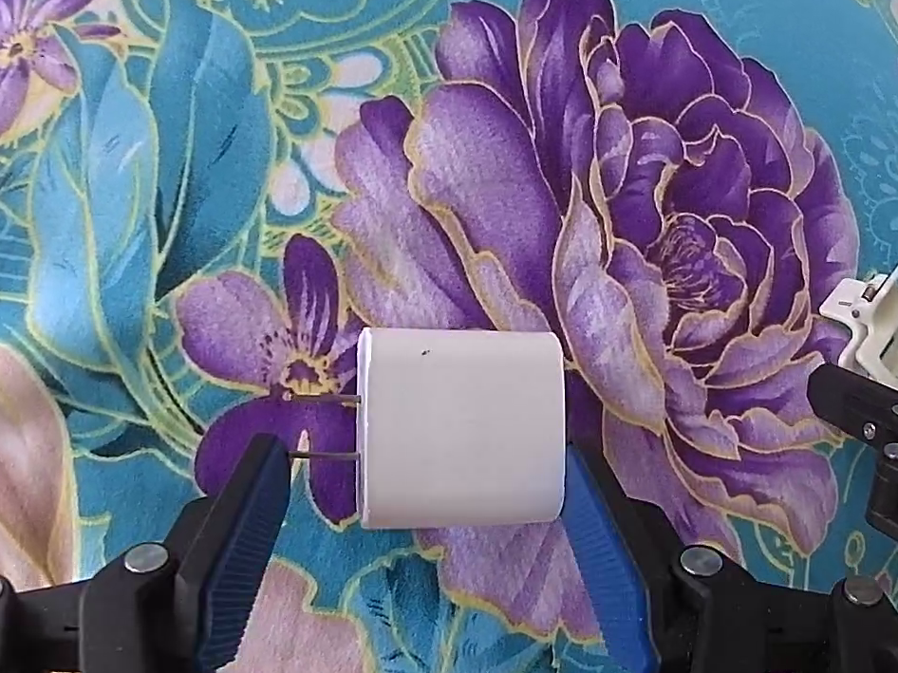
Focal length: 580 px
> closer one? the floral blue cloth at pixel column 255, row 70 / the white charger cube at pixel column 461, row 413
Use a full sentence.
Between the floral blue cloth at pixel column 255, row 70 and the white charger cube at pixel column 461, row 413, the lens is nearest to the white charger cube.
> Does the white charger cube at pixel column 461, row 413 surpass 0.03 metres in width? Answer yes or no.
yes
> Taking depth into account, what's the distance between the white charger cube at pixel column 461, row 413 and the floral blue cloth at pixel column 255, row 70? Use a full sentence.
The actual distance between the white charger cube at pixel column 461, row 413 and the floral blue cloth at pixel column 255, row 70 is close to 0.118 metres.
